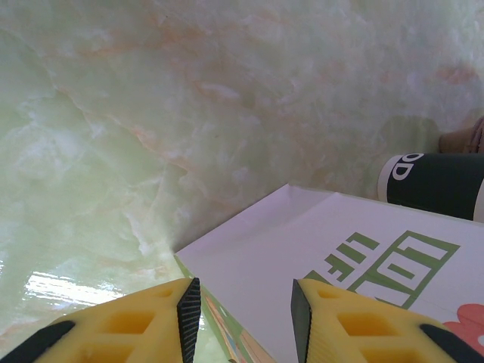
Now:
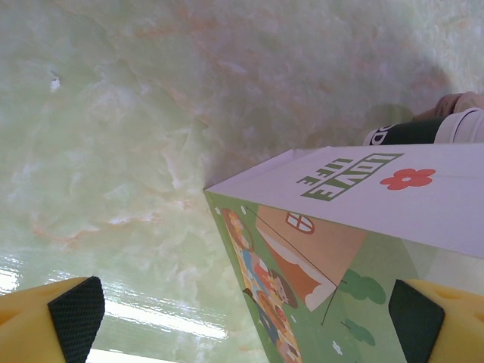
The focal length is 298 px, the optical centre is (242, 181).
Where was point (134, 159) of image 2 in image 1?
[84, 225]
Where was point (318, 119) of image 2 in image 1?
[329, 149]
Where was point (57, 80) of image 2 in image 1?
out of view
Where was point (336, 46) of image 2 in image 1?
[356, 55]
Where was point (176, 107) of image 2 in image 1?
[142, 151]
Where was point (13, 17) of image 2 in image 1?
out of view
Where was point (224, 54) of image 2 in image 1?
[209, 74]
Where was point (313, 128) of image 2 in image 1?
[322, 161]
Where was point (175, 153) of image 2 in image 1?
[143, 210]
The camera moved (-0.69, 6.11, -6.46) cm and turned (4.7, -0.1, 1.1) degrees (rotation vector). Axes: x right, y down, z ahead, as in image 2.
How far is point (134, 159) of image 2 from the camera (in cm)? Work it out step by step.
In image 1: (84, 225)
Lens distortion: small
With the camera's turn undone = (84, 225) rotated by (-4.7, 0.1, -1.1) degrees = (83, 253)
Shift in y = 253 − 159 = 94 px
Pixels from centre = 253 − 181 = 72 px
Depth = (focal length × move down − pixels from centre × move ahead) ÷ shift = (298 × 6.11 − 72 × (-6.46)) ÷ 94 = (1820.78 − (-465.12)) ÷ 94 = 2285.9 ÷ 94 = 24.3 cm
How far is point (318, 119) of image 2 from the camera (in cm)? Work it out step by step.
In image 1: (329, 149)
Lens distortion: small
With the camera's turn undone = (329, 149) rotated by (-4.7, 0.1, -1.1) degrees = (329, 172)
Shift in y = 172 − 119 = 53 px
Pixels from centre = 172 − 181 = -9 px
Depth = (focal length × move down − pixels from centre × move ahead) ÷ shift = (298 × 6.11 − (-9) × (-6.46)) ÷ 53 = (1820.78 − 58.14) ÷ 53 = 1762.64 ÷ 53 = 33.3 cm
